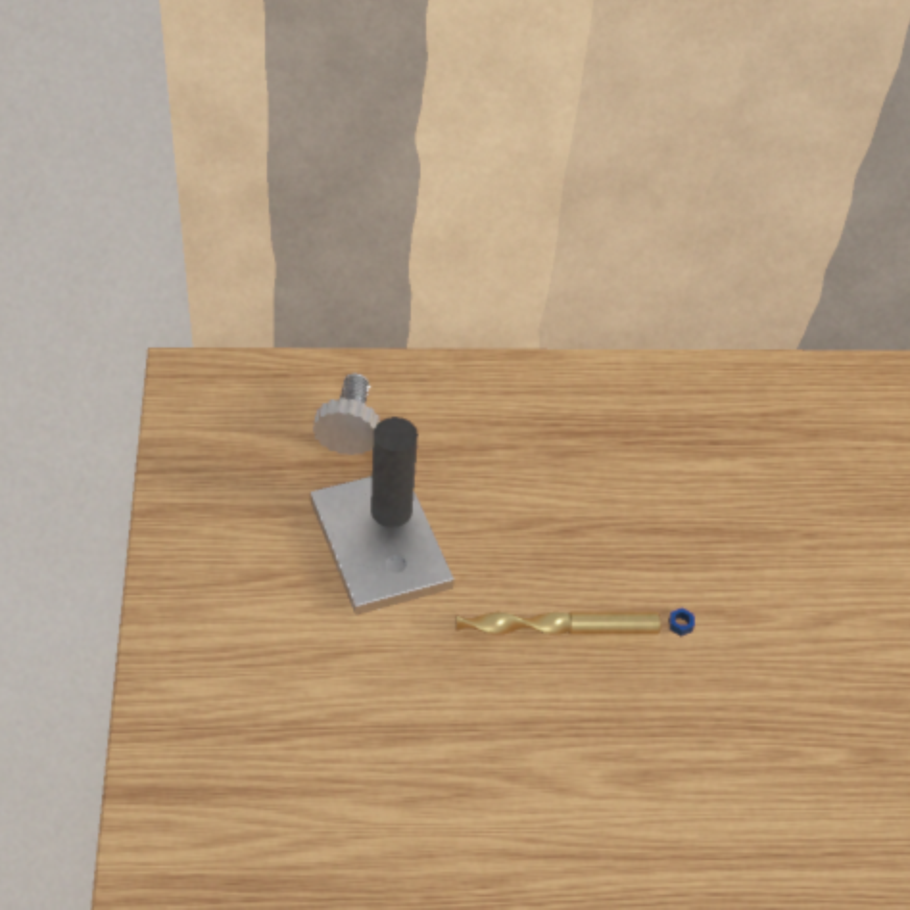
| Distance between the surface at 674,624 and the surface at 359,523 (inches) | 7.1 |
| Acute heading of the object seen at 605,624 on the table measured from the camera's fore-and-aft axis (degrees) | 82 |
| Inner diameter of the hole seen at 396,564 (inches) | 0.5 |
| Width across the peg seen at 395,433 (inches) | 0.9 |
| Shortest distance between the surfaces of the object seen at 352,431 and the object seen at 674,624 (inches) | 7.5 |
